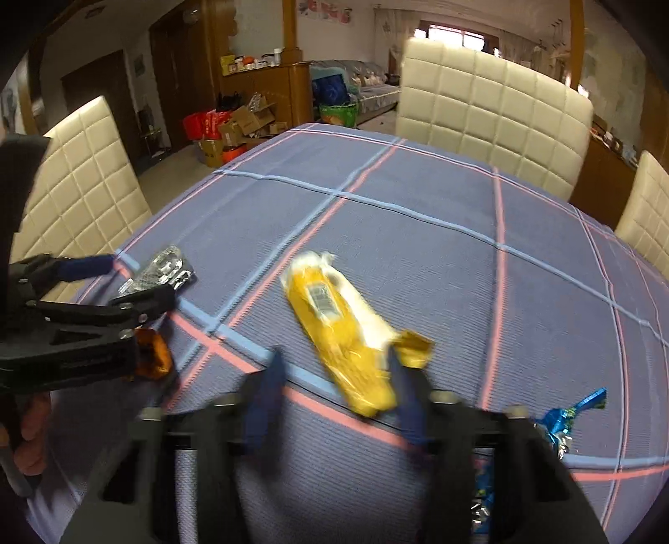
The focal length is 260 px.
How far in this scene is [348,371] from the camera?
0.369 ft

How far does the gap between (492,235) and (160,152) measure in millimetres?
3921

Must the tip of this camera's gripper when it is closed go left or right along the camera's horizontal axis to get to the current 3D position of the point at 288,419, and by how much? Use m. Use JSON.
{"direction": "left", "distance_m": 0.023}

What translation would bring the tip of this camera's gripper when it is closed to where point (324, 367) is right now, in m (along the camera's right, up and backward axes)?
(-0.006, -0.006, 0.001)

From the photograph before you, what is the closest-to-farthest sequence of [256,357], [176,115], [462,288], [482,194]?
1. [256,357]
2. [462,288]
3. [482,194]
4. [176,115]

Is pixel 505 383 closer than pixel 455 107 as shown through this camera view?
Yes

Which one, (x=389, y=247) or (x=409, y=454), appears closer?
(x=409, y=454)

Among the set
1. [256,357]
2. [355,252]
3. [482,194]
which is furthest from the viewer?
[482,194]

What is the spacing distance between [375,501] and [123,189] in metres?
0.648

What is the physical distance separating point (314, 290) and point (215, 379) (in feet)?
0.242

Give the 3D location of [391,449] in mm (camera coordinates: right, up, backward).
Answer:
(26, -77, -100)

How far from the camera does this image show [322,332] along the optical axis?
120 millimetres

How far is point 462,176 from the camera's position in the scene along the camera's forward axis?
270 mm

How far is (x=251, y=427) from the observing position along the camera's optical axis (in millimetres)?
68

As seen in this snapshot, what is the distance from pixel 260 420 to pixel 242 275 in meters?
0.114

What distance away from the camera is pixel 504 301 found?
15.2cm

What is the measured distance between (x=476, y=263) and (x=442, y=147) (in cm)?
37.1

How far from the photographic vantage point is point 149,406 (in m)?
0.107

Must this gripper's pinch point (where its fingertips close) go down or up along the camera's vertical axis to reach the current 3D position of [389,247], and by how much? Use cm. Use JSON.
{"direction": "up", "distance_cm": 6.3}

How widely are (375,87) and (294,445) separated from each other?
4685 mm

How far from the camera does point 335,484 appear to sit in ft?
0.295

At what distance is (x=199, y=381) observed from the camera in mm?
121

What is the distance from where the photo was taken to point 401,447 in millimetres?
100

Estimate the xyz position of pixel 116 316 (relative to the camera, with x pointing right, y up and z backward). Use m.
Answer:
(-0.107, -0.016, -0.092)

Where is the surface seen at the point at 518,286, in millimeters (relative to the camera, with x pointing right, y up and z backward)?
(140, -2, -160)

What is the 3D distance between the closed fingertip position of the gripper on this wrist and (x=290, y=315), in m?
0.038

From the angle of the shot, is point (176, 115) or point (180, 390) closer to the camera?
point (180, 390)
